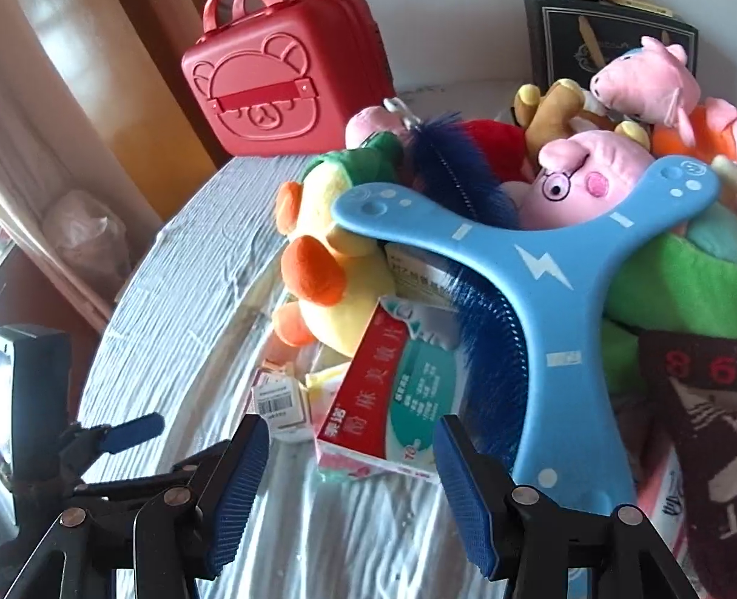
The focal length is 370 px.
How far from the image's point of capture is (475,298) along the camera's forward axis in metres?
0.219

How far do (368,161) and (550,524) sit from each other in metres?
0.267

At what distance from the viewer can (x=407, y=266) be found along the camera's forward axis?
262 millimetres

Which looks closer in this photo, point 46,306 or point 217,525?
point 217,525

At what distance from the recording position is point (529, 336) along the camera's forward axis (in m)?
0.150

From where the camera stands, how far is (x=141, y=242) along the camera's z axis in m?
1.160

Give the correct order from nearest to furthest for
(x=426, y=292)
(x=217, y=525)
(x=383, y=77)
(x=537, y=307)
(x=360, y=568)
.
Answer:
(x=217, y=525) < (x=537, y=307) < (x=360, y=568) < (x=426, y=292) < (x=383, y=77)

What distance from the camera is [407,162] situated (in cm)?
30.4

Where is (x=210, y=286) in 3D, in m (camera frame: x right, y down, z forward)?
(-0.184, -0.017, 0.408)

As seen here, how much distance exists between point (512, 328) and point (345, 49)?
1.226 feet

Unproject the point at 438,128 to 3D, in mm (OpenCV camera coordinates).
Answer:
(61, -149, 298)

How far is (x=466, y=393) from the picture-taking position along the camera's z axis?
192 millimetres

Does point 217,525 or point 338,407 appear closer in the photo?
point 217,525

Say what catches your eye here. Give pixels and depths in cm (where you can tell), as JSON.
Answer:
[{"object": "green plush", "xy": [685, 286]}, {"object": "blue three-armed boomerang", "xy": [546, 268], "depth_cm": 16.7}, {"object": "red bear case", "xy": [285, 74], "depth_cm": 39.8}, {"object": "black gift bag", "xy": [606, 37]}]

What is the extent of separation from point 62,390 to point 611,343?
0.262m

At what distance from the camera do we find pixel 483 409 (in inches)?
7.06

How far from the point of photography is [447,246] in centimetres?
20.1

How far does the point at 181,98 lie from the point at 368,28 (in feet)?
1.465
